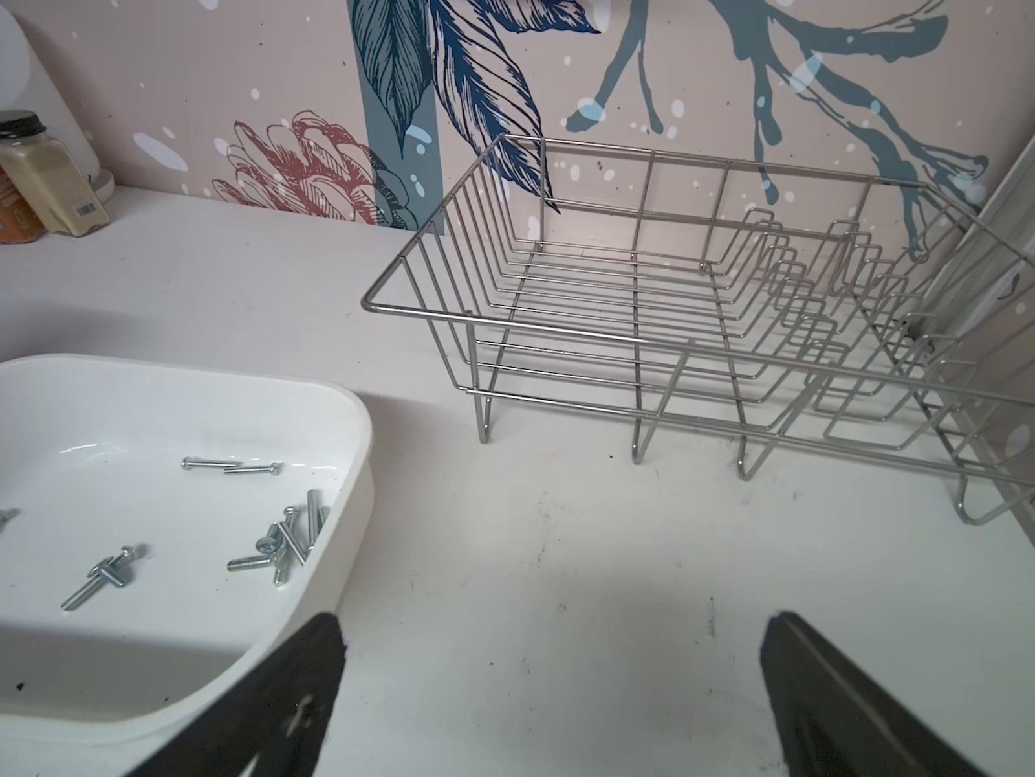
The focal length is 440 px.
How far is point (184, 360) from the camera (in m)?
0.358
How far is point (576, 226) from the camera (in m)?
0.529
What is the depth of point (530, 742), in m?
0.202
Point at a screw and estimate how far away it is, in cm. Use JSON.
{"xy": [271, 467], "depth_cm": 28.9}
